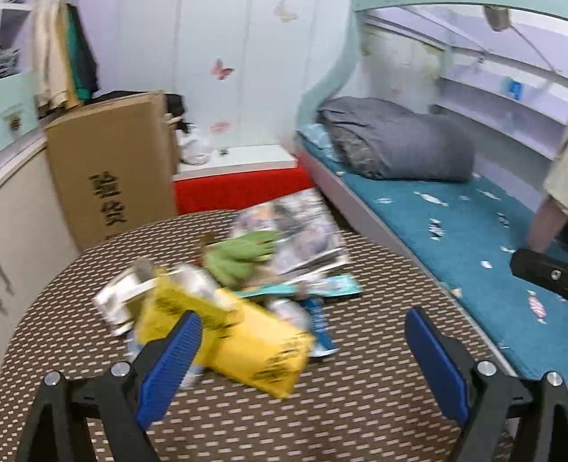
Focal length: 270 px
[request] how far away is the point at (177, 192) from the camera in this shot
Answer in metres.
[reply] 1.308 metres
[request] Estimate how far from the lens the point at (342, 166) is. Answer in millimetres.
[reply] 1357 millimetres
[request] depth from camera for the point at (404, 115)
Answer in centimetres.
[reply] 139.3 centimetres
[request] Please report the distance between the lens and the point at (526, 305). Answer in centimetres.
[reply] 60.2 centimetres
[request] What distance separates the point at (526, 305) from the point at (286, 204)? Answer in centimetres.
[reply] 87.5 centimetres
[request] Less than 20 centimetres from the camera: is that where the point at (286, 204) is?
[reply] No
